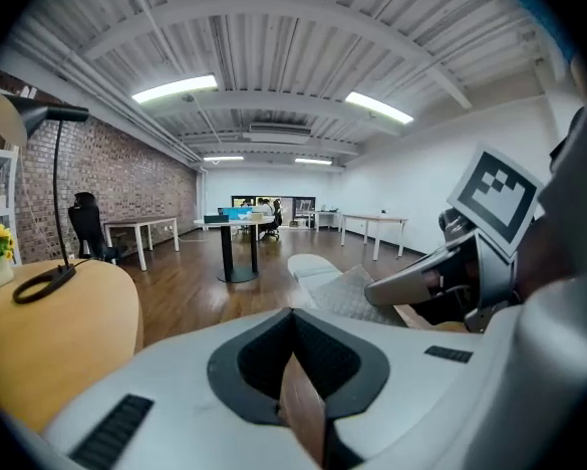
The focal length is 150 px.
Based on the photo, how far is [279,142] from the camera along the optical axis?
3672 mm

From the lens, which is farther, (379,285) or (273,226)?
(273,226)

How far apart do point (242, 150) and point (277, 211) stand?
2.714m

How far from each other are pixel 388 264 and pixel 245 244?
313.8 centimetres

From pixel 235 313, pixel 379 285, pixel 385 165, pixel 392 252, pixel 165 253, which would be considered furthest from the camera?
pixel 385 165

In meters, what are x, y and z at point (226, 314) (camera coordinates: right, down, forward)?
(-0.584, 0.707, 1.174)

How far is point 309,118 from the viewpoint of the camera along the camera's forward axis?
10.047ft

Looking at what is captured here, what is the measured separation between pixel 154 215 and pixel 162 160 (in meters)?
1.499

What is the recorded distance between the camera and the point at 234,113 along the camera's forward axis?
2669 millimetres

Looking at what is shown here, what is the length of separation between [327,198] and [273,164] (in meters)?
2.748

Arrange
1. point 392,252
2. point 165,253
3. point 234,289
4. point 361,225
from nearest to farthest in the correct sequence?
point 234,289
point 165,253
point 392,252
point 361,225

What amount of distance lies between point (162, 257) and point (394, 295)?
344.0 cm

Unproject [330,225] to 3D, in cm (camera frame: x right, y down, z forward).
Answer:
(164.1, -41.9, 658.6)

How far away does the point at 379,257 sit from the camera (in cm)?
280.3

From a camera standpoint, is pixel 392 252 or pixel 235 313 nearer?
pixel 235 313

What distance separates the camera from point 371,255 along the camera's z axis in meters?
2.936

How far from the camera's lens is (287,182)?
5987 millimetres

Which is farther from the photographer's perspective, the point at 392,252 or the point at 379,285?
the point at 392,252

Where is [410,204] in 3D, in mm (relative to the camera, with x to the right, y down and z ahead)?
(2705, -689, 2973)

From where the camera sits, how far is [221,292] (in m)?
1.511

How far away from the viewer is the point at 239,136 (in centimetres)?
326.9

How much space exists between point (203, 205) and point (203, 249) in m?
3.178

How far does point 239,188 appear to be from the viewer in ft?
18.489
